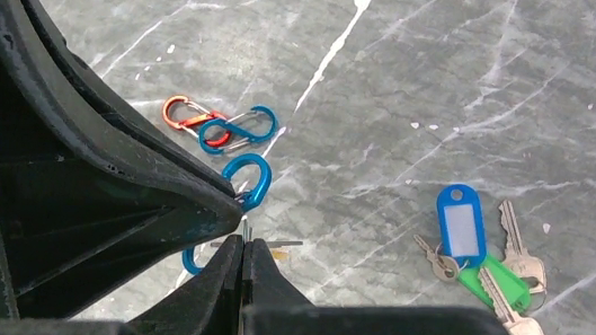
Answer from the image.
[INFO] the blue clip at pixel <233, 128> width, estimated (metres): 0.02
[INFO] real distance the green tag at pixel <516, 291> to the blue clip at pixel <233, 128> (metres): 0.19
[INFO] the blue clip at pixel <233, 128> longest visible dimension (metres): 0.05
[INFO] the green tag at pixel <516, 291> observed depth (metres): 0.24
